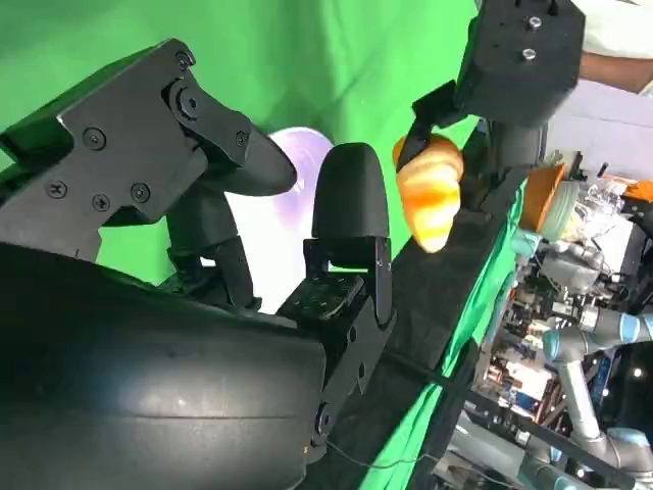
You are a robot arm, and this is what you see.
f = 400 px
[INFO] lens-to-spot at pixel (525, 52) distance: 207 millimeters
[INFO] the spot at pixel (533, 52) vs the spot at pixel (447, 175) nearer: The spot at pixel (533, 52)
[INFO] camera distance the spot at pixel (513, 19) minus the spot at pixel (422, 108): -62 millimeters
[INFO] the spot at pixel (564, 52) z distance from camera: 206 millimeters
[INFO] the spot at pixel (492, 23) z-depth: 215 millimeters
